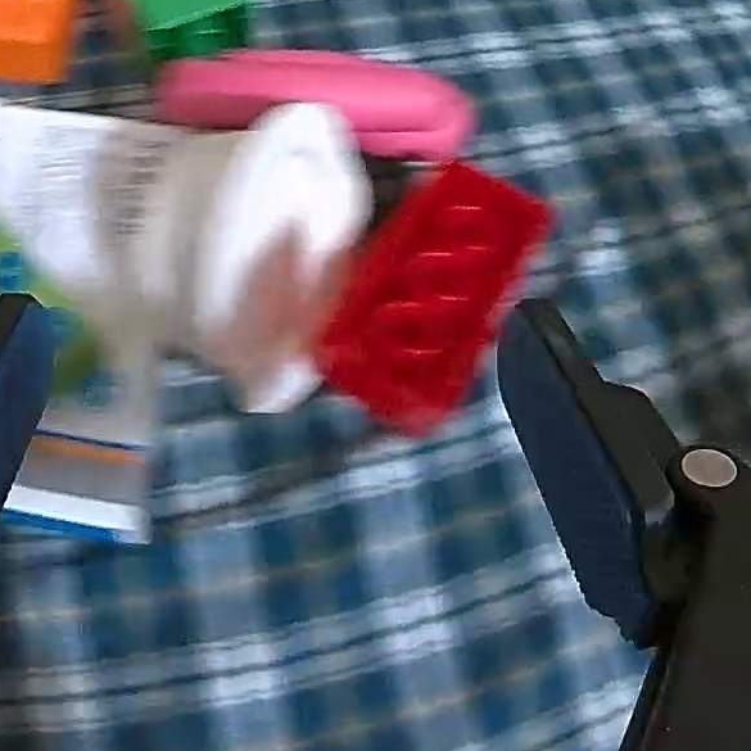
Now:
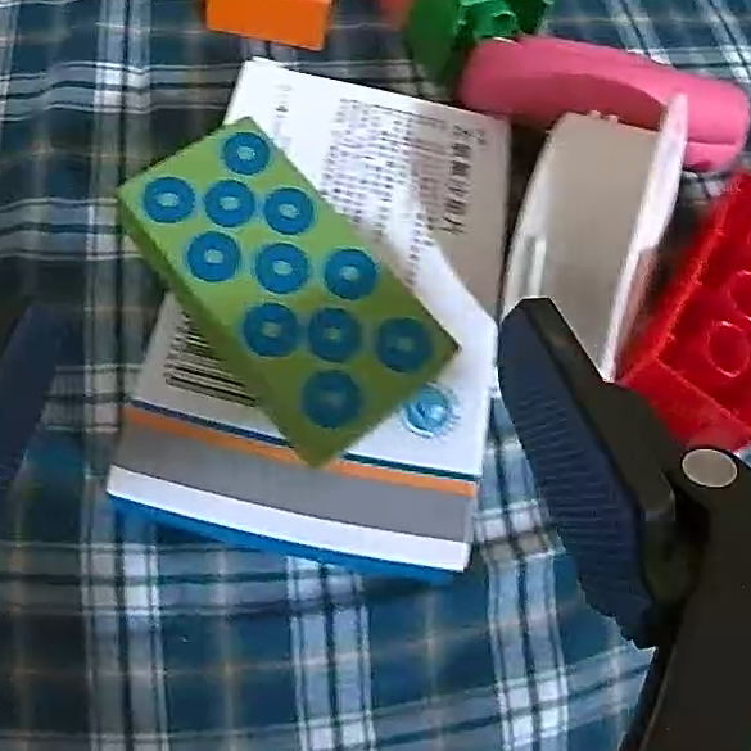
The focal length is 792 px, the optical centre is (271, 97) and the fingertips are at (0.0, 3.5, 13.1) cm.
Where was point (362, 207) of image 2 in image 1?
[45, 217]
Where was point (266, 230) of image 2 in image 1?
out of view
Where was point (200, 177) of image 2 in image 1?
out of view
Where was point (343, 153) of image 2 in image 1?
[37, 173]
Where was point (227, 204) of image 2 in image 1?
out of view
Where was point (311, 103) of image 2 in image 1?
[19, 132]
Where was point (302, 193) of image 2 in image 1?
out of view
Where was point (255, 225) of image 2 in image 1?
out of view
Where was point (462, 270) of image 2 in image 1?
[135, 266]
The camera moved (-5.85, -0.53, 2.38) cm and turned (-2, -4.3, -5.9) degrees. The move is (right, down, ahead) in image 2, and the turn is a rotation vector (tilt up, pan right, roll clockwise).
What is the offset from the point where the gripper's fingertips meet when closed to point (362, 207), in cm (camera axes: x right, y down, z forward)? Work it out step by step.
Same point in image 1: (45, 217)
Lens distortion: small
With the camera's turn undone = (45, 217) rotated by (2, 4.3, 5.9) degrees = (99, 167)
Disparity in x = 99 - 362 = -263 px
Pixels from centre = 99 - 271 = -172 px
Depth = (focal length × move right - pixels from centre × move ahead) / disparity = (792 × (-5.85) - (-172) × 2.38) / (-263) = (-4633.2 - (-409.36)) / (-263) = -4223.84 / (-263) = 16.1 cm
Right of the camera = (x - centre x) × depth / focal length = (362 - 271) × 16.1 / 792 = 1.8 cm
Down from the camera = (y - centre y) × depth / focal length = (207 - 97) × 16.1 / 792 = 2.2 cm
From the fingertips = (right, down, depth) - fingertips = (1.8, 2.2, 16.1) - (0.0, 3.5, 13.1) = (1.8, -1.3, 3.0) cm
Between the fingers? no
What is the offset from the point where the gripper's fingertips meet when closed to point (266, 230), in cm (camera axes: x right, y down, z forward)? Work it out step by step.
Same point in image 1: out of view, so can't triangulate
Depth by eye ≈ 13.7 cm
Right of the camera = (x - centre x) × depth / focal length = (266 - 271) × 13.7 / 792 = -0.1 cm
Down from the camera = (y - centre y) × depth / focal length = (230 - 97) × 13.7 / 792 = 2.3 cm
From the fingertips = (right, down, depth) - fingertips = (-0.1, 2.3, 13.7) - (0.0, 3.5, 13.1) = (-0.1, -1.2, 0.6) cm
Between the fingers? maybe
